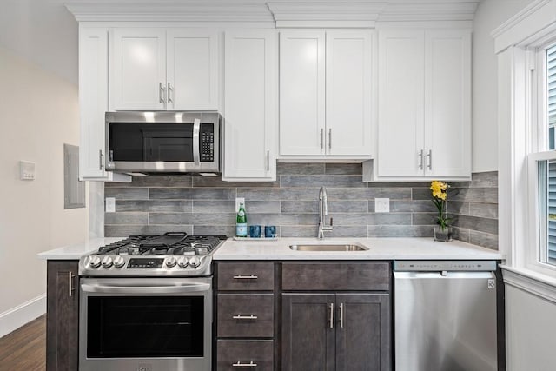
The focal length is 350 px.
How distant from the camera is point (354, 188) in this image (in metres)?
2.77

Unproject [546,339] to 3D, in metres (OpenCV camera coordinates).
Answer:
(1.36, 0.78, 1.76)

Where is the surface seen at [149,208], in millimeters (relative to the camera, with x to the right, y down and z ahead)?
(-1022, 180, 2764)

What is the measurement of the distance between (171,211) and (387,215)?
68.1 inches

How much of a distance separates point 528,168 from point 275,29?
1.84m

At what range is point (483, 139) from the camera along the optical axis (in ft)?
7.68

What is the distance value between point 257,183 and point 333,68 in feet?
3.38

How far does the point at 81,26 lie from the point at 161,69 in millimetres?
645

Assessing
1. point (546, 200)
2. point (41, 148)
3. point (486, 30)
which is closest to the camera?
point (546, 200)

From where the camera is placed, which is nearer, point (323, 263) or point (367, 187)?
point (323, 263)

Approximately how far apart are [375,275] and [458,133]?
1204mm

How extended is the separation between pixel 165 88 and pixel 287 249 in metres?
1.41

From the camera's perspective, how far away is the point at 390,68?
8.05 feet

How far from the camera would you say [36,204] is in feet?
12.4

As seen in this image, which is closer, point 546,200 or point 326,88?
point 546,200

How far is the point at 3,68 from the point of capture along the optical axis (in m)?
3.32

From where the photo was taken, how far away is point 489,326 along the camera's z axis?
206 cm

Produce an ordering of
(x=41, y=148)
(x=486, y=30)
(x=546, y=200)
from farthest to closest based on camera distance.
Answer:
(x=41, y=148) → (x=486, y=30) → (x=546, y=200)

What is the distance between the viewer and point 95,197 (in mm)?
2742

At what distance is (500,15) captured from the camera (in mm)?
2158

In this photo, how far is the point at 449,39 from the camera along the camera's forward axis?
2.46 meters

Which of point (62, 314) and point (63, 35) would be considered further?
point (63, 35)

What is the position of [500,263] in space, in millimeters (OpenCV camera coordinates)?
(1347, 473, 2094)
